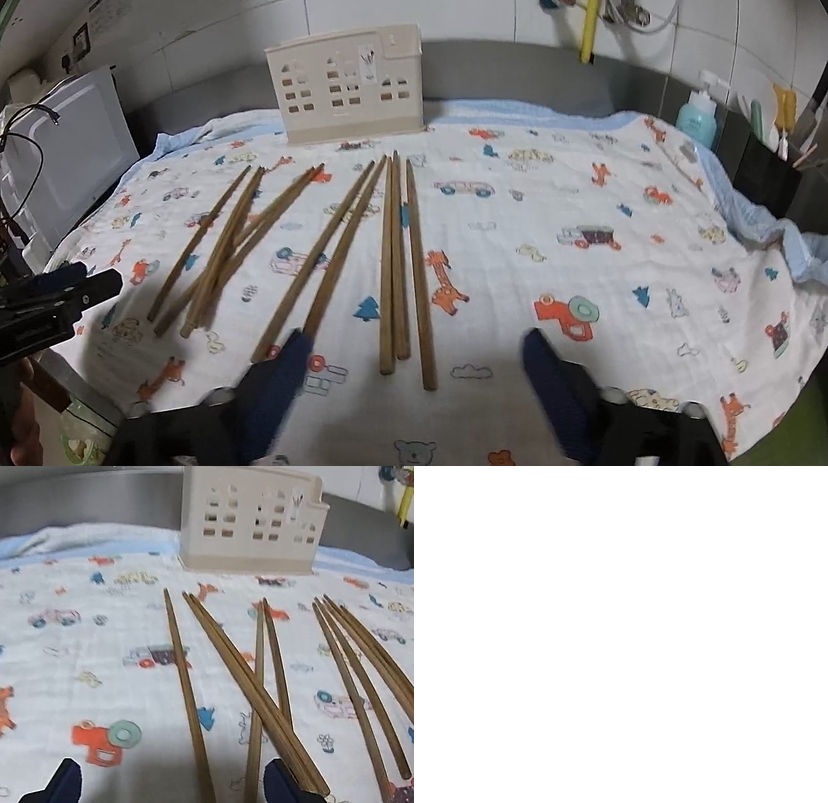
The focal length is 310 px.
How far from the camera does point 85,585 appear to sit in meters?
0.33

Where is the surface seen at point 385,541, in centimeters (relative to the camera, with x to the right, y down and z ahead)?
(37.4, -20.6, 54.5)

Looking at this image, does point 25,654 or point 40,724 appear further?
point 25,654

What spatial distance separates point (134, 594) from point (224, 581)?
111 millimetres

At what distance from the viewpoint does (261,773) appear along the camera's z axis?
0.17 metres

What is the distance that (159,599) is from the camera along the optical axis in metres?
0.32

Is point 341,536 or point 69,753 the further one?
point 341,536

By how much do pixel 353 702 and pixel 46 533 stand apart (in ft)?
1.46

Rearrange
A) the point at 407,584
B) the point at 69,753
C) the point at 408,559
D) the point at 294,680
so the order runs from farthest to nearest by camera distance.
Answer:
the point at 408,559, the point at 407,584, the point at 294,680, the point at 69,753

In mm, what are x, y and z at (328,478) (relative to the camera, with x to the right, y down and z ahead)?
(224, -288, 478)

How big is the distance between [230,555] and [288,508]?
0.317ft

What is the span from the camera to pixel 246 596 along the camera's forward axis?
0.35 meters

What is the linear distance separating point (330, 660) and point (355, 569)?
311 millimetres

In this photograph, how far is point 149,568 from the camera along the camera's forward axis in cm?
37.7

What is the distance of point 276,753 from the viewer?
0.612 feet

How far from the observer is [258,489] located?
13.01 inches

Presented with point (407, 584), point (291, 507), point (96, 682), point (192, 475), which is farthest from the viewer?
point (407, 584)

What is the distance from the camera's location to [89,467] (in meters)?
0.40

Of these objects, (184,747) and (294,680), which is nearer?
(184,747)

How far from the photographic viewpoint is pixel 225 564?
1.265ft

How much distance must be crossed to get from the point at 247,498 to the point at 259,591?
0.369 feet

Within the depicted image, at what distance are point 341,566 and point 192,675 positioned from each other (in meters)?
0.39

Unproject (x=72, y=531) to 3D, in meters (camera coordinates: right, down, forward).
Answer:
(-0.191, -0.159, 0.405)
